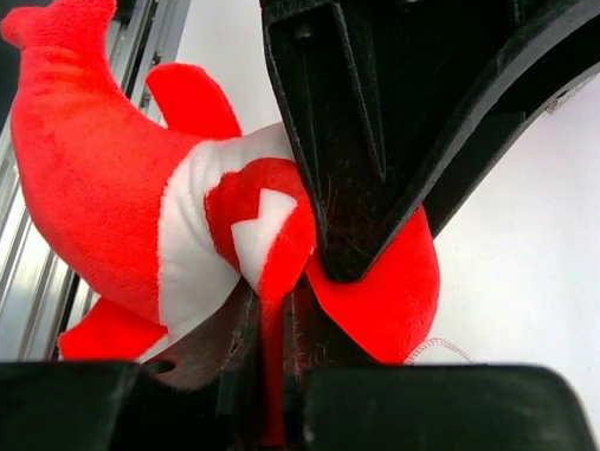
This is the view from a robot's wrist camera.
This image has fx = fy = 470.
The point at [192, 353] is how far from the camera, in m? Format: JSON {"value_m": 0.082}
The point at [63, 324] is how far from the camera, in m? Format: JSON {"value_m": 0.374}
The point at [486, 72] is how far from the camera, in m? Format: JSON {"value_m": 0.105}
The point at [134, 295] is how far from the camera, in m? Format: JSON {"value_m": 0.156}
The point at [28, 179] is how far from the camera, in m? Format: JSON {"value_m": 0.158}
